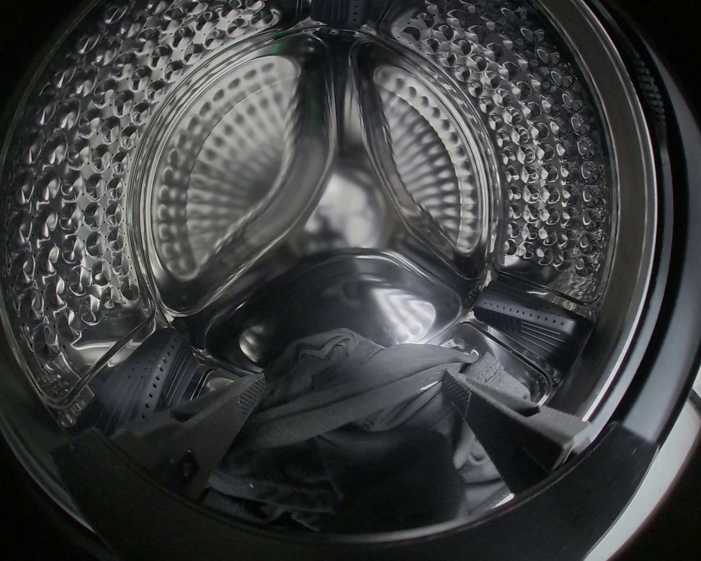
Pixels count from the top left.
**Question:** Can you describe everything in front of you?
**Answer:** I'm looking into a front-loading washing machine with a shiny metal interior. A crumpled heap of grey and dark fabric lies at the bottom. The two jaws of my gripper reach in from the lower left and lower right, close to the fabric.

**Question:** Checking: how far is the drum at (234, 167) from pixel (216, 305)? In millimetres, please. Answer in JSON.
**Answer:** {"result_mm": 145}

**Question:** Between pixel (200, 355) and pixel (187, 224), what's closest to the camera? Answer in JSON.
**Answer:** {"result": "pixel (187, 224)"}

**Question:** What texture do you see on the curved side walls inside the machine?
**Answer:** They are covered in rows of small dimples and holes.

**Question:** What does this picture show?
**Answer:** It shows the inside of a washing machine with some grey and dark laundry at the bottom and two gripper jaws beside it.

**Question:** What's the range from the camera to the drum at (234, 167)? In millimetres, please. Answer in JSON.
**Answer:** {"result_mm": 148}

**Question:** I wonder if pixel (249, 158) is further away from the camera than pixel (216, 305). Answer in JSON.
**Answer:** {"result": false}

